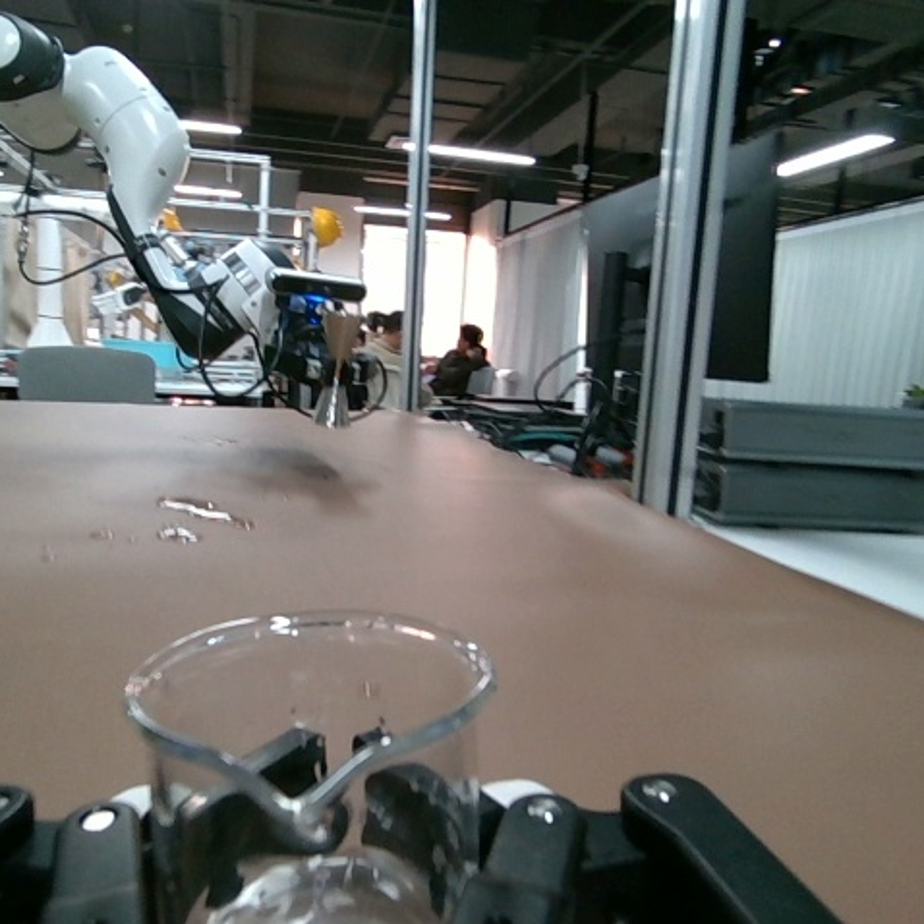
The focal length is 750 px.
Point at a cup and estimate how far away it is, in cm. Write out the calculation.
Location: (310, 739)
Opposite edges: (153, 769), (472, 769)
Span in pixels = 472 - 153 = 319 px
Real span: about 4.6 cm
Depth = focal length * real span / span in pixels = 750 * 4.6 / 319 = 10.8 cm
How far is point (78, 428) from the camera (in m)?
1.193
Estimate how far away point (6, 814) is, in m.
0.099
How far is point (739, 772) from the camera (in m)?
0.260
